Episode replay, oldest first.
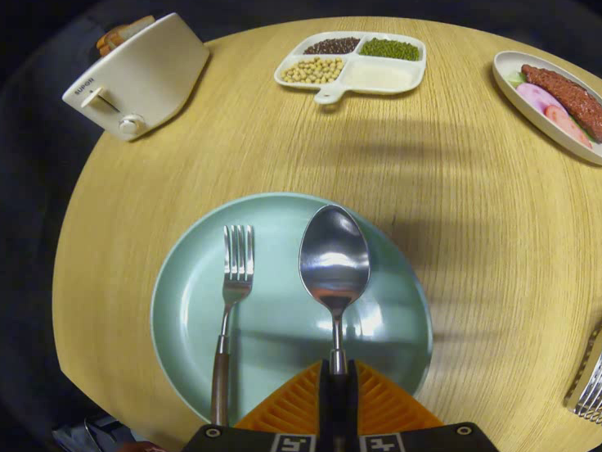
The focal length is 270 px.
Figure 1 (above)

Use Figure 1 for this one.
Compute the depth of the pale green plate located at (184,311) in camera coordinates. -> About 7.7 inches from the camera.
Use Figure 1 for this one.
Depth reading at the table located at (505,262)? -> It's roughly 6.1 inches from the lens.
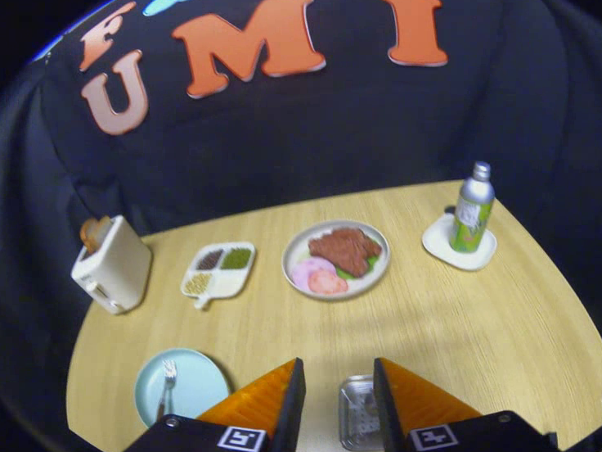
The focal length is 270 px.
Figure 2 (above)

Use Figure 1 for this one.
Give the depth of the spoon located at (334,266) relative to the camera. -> About 5.9 inches.
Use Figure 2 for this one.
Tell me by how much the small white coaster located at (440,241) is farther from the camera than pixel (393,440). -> Estimated 16.6 inches.
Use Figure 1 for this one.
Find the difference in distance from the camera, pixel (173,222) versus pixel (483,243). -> 3.2 inches behind.
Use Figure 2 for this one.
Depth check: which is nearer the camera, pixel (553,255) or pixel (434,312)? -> That would be pixel (434,312).
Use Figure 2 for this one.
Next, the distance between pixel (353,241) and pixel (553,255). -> About 33.0 inches.
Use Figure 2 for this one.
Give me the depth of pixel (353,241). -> I'd say 19.6 inches.
